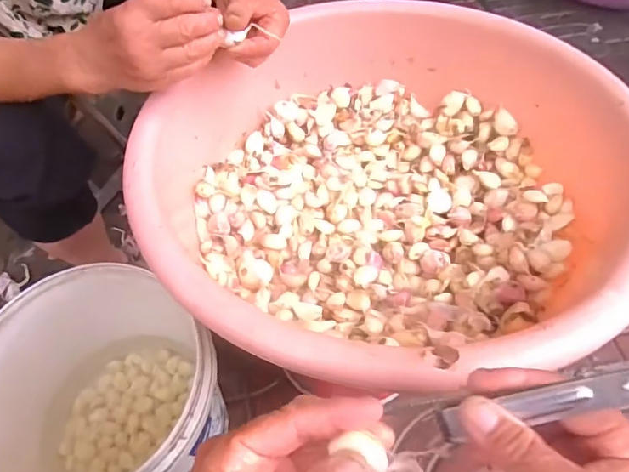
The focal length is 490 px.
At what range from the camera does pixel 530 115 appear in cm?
56.3

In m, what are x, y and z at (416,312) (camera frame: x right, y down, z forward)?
(0.095, 0.073, 0.474)

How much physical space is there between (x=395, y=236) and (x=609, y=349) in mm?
471

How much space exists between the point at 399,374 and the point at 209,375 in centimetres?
25.8

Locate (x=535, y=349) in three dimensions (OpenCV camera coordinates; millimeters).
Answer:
(139, 73, 322)

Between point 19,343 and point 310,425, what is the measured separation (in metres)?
0.474

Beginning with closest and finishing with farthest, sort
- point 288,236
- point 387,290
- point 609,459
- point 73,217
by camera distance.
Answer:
point 609,459
point 387,290
point 288,236
point 73,217

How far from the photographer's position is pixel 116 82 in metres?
0.432

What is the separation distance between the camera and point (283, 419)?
221 millimetres

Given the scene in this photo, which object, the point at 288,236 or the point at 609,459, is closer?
the point at 609,459

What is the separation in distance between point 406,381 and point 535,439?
0.098m

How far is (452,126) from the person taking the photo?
603mm

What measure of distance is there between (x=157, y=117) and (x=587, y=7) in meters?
1.348

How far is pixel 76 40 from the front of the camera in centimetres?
41.9

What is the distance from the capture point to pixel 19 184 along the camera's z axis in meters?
0.521

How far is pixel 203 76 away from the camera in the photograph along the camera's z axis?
20.48 inches

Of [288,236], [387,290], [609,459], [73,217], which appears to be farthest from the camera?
[73,217]

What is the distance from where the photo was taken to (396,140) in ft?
2.037

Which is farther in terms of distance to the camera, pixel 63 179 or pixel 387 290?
pixel 63 179

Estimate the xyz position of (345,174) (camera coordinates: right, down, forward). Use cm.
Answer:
(3.5, -7.3, 59.0)

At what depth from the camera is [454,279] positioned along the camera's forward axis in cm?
49.9

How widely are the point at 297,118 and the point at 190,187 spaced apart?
0.173 m

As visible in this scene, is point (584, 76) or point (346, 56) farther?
point (346, 56)
